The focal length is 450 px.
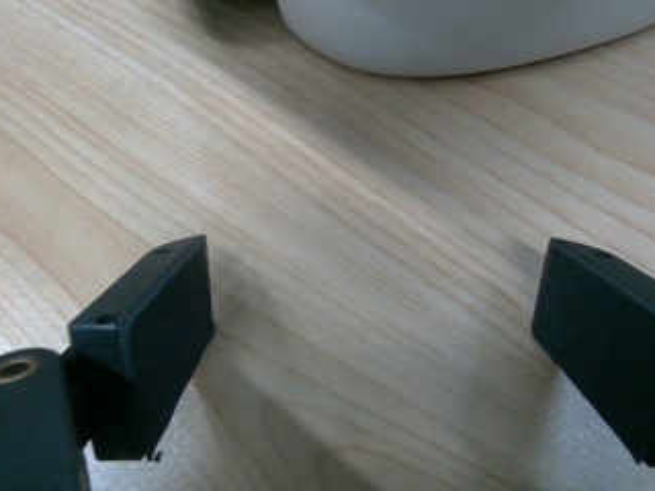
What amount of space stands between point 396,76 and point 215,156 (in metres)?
0.062

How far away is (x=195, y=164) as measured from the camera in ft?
0.410

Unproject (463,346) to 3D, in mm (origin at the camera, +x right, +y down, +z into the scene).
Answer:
(30, 23, 99)

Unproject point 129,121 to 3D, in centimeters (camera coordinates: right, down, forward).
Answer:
(-5.9, -3.7, 13.4)

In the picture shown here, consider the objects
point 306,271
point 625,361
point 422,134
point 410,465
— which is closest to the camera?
point 625,361

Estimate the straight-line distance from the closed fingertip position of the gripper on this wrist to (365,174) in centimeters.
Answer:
2.8

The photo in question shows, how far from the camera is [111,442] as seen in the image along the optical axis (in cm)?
6.2

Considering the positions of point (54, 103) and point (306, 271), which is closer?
point (306, 271)

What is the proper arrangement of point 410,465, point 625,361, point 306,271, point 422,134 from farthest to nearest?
1. point 422,134
2. point 306,271
3. point 410,465
4. point 625,361

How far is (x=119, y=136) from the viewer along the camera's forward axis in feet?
0.429

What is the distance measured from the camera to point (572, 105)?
13.4cm

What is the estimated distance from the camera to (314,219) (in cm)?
11.6

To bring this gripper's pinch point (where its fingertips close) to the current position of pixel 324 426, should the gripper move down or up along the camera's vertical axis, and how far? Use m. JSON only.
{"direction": "down", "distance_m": 0.031}

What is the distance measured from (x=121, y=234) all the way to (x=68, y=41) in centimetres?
8.6

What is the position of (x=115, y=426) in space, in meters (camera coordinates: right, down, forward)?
(-0.030, 0.025, 0.062)

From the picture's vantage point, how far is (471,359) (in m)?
0.098

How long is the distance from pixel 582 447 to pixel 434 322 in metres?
0.038

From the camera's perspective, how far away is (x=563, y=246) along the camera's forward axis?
3.24 inches

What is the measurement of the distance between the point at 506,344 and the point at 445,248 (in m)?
0.027

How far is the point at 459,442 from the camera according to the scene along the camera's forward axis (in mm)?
90

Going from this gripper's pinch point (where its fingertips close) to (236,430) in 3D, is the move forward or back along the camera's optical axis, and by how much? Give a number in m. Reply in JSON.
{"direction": "back", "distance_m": 0.021}

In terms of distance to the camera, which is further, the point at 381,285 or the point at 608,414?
the point at 381,285

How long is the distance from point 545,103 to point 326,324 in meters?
0.096

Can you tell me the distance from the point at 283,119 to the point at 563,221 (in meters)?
0.083

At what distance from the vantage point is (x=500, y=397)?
0.307 feet

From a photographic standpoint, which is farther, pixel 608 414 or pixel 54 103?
pixel 54 103

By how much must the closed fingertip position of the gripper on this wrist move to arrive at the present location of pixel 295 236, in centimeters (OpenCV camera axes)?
(-1.7, -0.9, 0.1)
